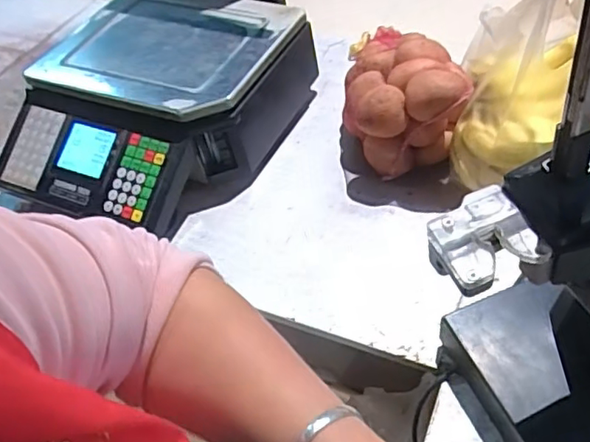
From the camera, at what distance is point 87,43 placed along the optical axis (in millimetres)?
907

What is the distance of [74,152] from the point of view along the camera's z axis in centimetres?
87.4

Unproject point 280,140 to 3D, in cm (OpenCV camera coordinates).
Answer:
(-2.0, -12.6, 89.7)

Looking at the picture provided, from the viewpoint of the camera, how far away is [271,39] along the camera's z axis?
83.3 centimetres

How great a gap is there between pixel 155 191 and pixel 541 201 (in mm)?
544

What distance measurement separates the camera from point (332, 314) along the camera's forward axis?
0.722m

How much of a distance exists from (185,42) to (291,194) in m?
0.281

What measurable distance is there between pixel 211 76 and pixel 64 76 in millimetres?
260

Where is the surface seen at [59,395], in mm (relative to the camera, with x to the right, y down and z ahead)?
(-83, 61, 211)

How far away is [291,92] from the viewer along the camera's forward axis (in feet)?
2.958

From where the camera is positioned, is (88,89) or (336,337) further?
(88,89)

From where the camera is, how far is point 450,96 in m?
0.692

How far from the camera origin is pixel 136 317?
12.76 inches

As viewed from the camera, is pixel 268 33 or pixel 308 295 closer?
pixel 308 295

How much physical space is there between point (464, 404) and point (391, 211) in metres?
0.288

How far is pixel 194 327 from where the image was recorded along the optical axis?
33.9 cm

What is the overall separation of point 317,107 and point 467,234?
0.660m

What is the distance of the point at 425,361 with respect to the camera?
0.662 meters

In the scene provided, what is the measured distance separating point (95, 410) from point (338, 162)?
688 mm

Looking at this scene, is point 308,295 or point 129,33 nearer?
point 308,295

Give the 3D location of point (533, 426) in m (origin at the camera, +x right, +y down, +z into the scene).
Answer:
(0.228, 0.195, 0.539)
